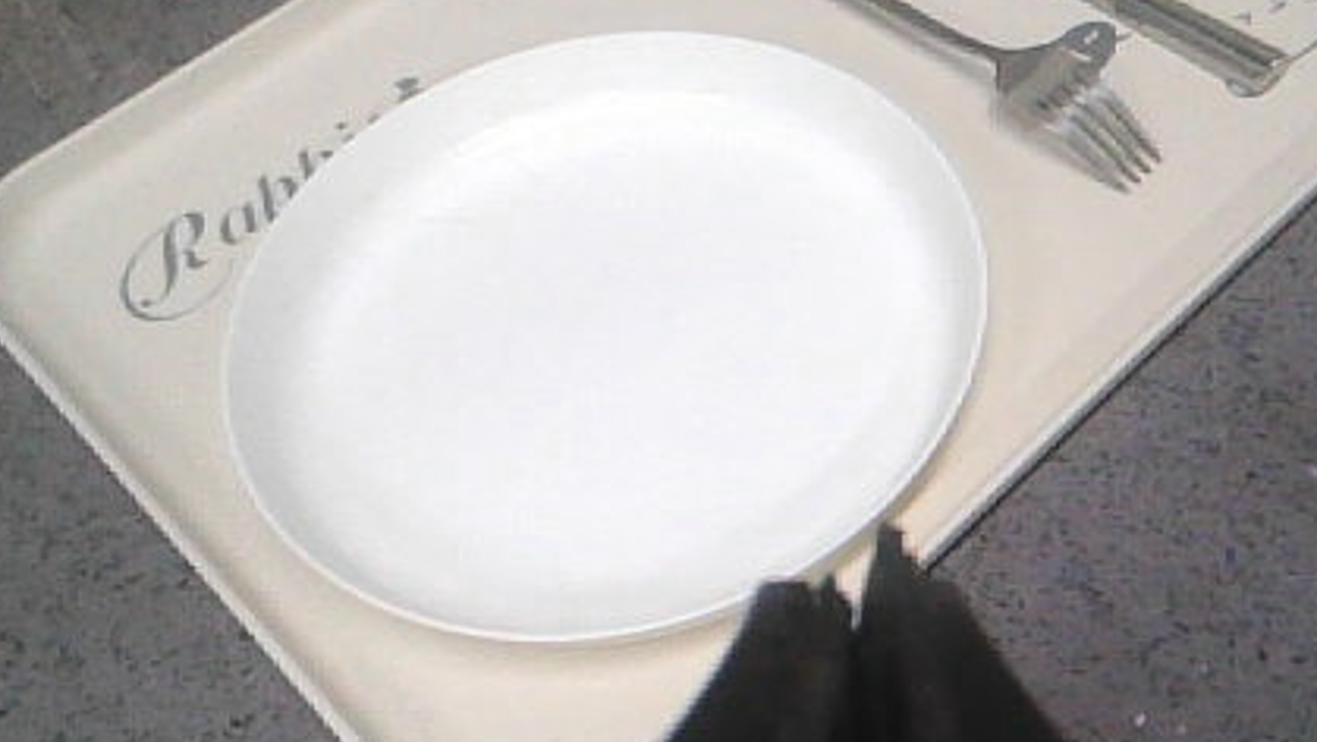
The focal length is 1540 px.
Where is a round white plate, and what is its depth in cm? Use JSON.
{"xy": [605, 337], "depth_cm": 38.6}
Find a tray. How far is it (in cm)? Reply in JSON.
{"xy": [102, 253], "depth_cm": 41.8}
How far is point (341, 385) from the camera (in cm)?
38.3
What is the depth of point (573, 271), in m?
0.399
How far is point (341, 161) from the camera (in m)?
0.405
